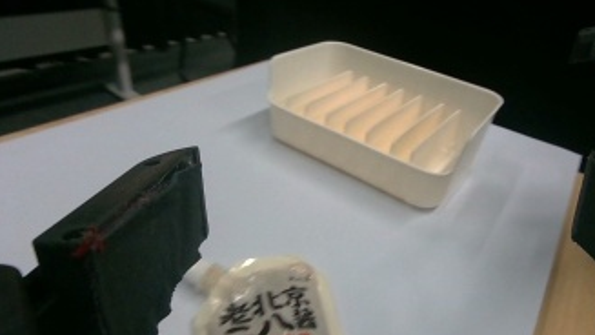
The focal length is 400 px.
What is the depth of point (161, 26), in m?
2.291
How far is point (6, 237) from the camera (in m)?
0.293
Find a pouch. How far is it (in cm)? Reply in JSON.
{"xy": [273, 323], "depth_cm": 24.4}
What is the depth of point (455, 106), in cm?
45.6
